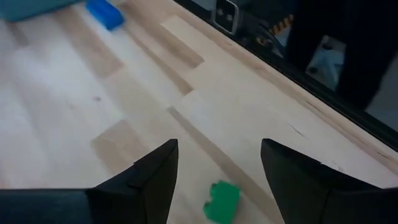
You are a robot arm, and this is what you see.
What's the sideways correction so the jaws line up with the blue block at pixel column 104, row 14 (m)?
0.166 m left
What's the sideways correction so the jaws line up with the green block at pixel column 222, row 201 (m)?
0.007 m right
Up or down, and how much, to bring the fingers in line with the blue block at pixel column 104, row 14 in the wrist camera picture (m)?
0.097 m up
